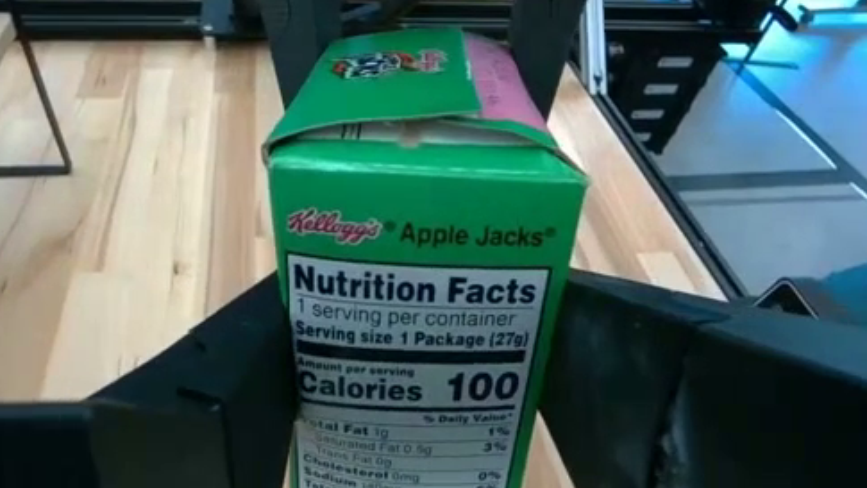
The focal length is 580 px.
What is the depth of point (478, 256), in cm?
7.8
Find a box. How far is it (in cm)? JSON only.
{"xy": [424, 181], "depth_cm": 7.4}
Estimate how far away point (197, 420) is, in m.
0.054
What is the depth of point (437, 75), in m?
0.095
